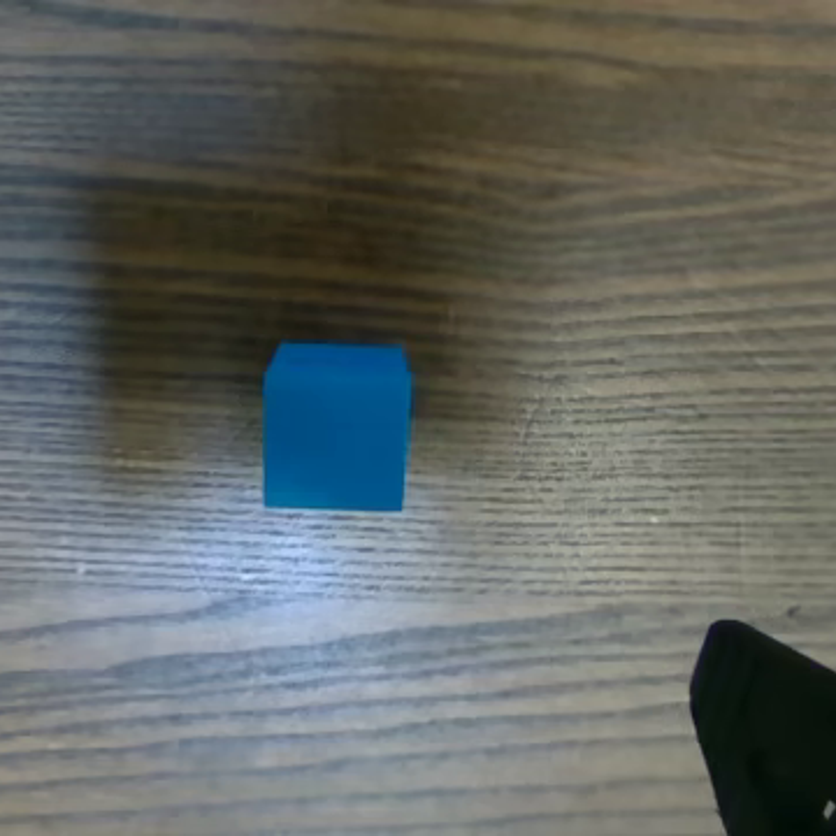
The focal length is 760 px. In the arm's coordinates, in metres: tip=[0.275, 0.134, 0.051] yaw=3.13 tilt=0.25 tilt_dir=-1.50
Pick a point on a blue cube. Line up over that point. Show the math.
Blue cube: pixel (335, 384)
Where the gripper would land: (336, 490)
Offset right in the image ≈ 0.001 m
Offset up in the image ≈ 0.029 m
Image right, in the arm's axes = (cos(yaw), sin(yaw)) = (cos(3.13), sin(3.13)) = (-1.000, 0.012)
Image up, in the arm's axes = (-sin(yaw), cos(yaw)) = (-0.012, -1.000)
Move = offset right × image right + offset up × image up = 0.001 × (-1.000, 0.012) + 0.029 × (-0.012, -1.000) = (-0.001, -0.029) m
Goal = tip + move = (0.275, 0.134) + (-0.001, -0.029) = (0.274, 0.105) m
Length of the move = √((-0.001)² + (-0.029)²) = 0.029 m
Lined up before the move (within 0.02 m)? 0.029 ≥ 0.02, so no
